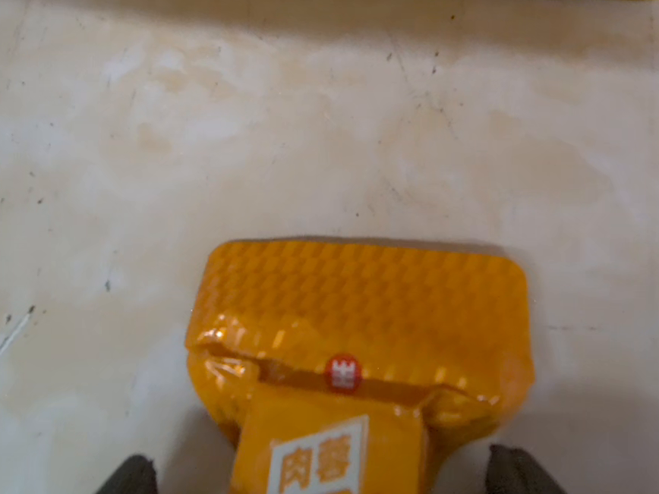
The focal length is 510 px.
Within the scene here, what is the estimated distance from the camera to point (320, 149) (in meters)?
0.132

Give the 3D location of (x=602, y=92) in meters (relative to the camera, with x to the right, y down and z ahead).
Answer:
(0.073, -0.039, 0.134)

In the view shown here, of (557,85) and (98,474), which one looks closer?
(98,474)

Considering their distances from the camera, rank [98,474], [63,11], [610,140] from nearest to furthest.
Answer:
[98,474] < [610,140] < [63,11]

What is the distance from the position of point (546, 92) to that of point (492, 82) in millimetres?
14

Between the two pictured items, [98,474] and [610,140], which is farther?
[610,140]

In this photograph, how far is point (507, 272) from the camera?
10.6cm

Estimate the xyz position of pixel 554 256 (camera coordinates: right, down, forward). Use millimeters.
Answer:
(52, 1, 120)

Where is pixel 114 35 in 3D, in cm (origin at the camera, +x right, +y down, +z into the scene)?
(-6.5, -6.0, 14.7)

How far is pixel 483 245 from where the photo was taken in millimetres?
121

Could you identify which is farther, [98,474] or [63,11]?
[63,11]

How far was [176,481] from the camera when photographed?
107mm

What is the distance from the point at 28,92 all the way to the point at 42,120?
11mm

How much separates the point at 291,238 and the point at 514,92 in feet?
0.232

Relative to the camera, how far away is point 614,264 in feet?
0.389

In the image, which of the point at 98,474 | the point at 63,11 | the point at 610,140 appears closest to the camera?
the point at 98,474

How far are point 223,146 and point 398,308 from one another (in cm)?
6.3

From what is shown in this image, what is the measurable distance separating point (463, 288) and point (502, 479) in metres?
0.032

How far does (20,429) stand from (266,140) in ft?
0.269

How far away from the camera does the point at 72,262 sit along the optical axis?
124 mm

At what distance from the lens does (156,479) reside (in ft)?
0.333

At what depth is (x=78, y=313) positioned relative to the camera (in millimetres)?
120

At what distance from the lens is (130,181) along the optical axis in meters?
0.131
